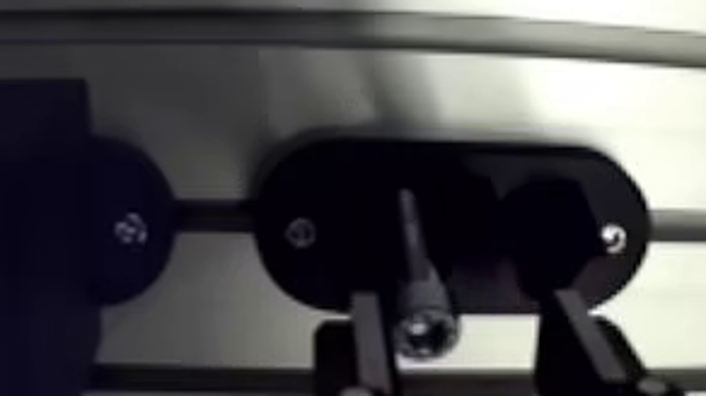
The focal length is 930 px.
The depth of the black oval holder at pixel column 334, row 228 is 9.2 in.
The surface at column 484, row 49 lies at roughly 9.2 in from the camera.
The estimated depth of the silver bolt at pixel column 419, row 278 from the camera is 8.0 in.
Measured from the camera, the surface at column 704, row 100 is 9.4 in away.
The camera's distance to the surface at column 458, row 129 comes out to 9.3 in.
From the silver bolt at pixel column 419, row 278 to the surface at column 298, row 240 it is 1.7 in.
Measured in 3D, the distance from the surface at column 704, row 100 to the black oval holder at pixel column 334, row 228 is 4.2 in.
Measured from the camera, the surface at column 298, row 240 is 9.2 in away.
